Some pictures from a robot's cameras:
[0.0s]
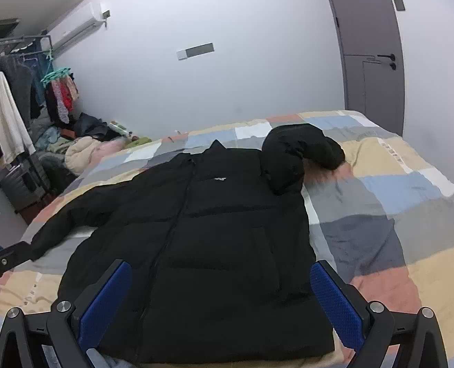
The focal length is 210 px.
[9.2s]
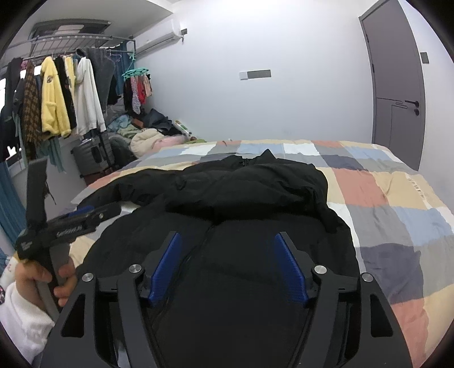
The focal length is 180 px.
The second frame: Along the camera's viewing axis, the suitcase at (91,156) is 1.51 metres out.
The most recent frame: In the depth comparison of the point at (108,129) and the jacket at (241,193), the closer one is the jacket at (241,193).
